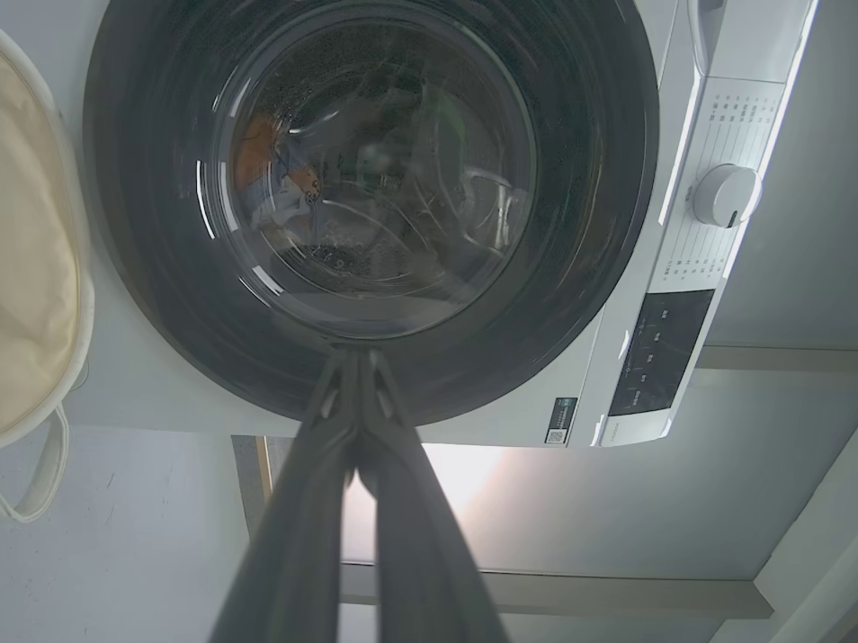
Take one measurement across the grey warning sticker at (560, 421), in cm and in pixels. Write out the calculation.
Real size ≈ 5.6 cm
Edges: (555, 443), (566, 397)
Size in pixels = √((566 − 555)² + (443 − 397)²) = 47 px
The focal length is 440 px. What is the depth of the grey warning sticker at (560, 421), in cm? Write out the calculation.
Depth = focal length × real size / size in pixels = 440 × 5.6 / 47 = 52.4 cm
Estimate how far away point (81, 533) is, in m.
0.766
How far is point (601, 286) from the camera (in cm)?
40.8
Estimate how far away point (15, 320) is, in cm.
40.9
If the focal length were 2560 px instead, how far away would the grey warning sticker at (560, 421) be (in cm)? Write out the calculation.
Depth = focal length × real size / size in pixels = 2560 × 5.6 / 47 = 305.0 cm
